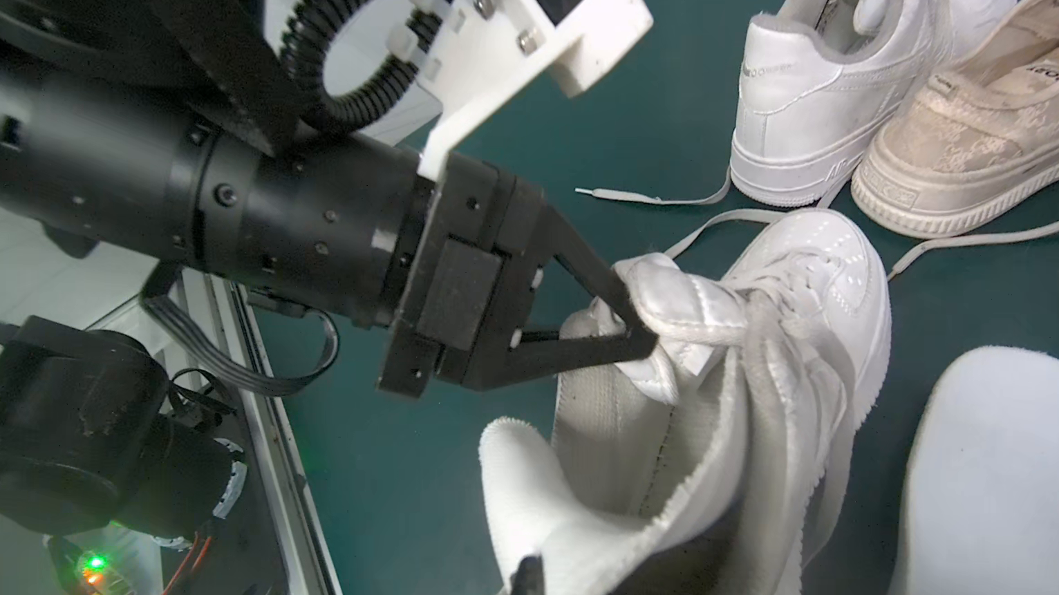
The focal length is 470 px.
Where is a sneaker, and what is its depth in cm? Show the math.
Location: (883, 12)
Edge pixels: (747, 33), (865, 148)
Apparent size = √((865 - 747)² + (148 - 33)²) = 165 px
Physical size ≈ 10.6 cm
Depth = focal length · physical size / apparent size = 470 · 10.6 / 165 = 30.2 cm
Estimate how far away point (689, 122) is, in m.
0.440
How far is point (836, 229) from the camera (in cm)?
20.4
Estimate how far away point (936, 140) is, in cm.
26.5
